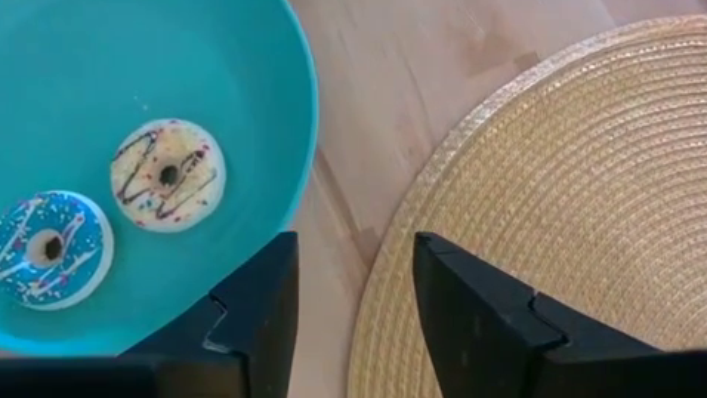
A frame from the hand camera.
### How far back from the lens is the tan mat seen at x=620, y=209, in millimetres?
225 millimetres.

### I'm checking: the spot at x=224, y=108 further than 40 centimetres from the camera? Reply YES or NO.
NO.

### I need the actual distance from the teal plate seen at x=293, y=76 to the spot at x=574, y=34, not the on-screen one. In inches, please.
5.5 inches.

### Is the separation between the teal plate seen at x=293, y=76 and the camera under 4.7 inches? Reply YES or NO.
NO.

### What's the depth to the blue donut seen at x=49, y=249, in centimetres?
19.5 centimetres.

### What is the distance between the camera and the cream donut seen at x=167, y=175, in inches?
7.7 inches.

